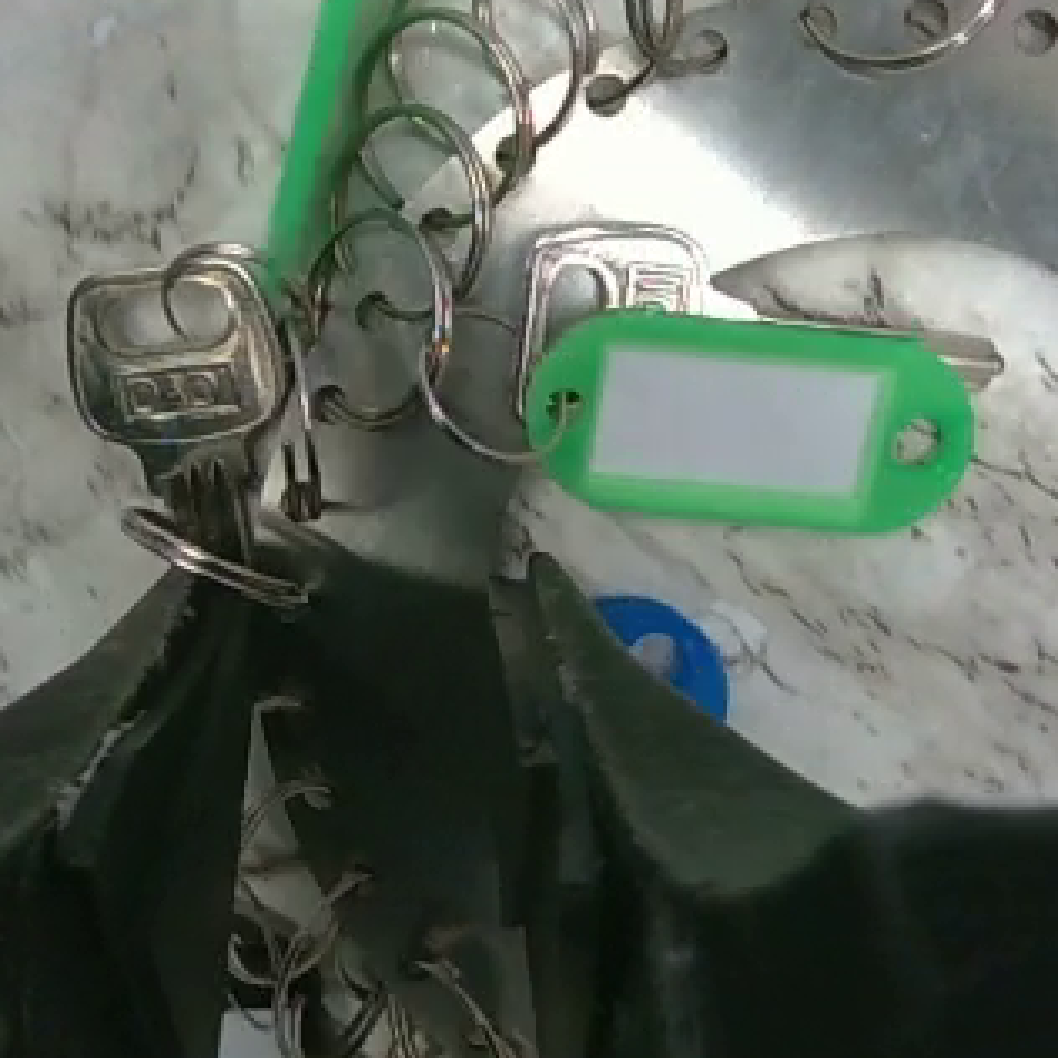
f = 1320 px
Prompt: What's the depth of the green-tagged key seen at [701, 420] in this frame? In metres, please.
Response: Roughly 0.142 m

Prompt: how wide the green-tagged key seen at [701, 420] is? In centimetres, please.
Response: Roughly 2.2 cm

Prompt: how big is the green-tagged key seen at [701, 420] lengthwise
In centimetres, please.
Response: Roughly 4.9 cm

